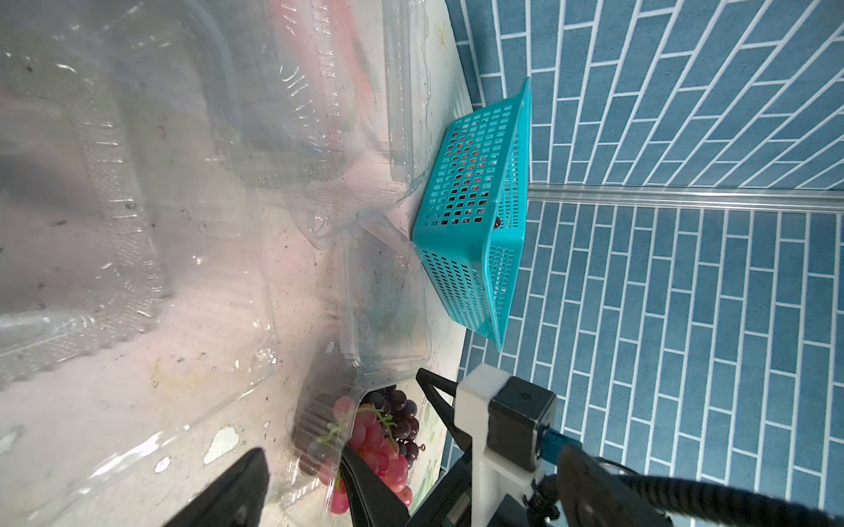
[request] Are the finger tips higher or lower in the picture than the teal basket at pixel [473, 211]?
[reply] lower
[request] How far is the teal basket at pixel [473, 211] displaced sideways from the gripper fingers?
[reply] right 6.6 centimetres
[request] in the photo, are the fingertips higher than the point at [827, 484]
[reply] yes
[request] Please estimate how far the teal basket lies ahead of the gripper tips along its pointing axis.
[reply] approximately 25.7 centimetres
